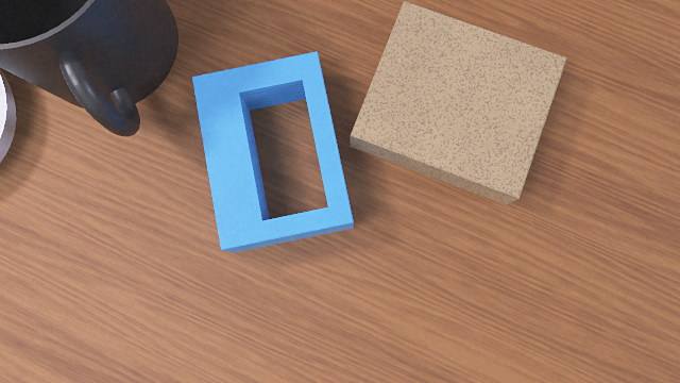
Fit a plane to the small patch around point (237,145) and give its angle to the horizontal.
approximately 0°

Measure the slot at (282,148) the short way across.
approximately 3 cm

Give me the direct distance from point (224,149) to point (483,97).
approximately 14 cm

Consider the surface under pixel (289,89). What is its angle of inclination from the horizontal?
approximately 90°

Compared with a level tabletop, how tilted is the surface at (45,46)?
approximately 87°

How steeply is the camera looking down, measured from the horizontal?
approximately 80°

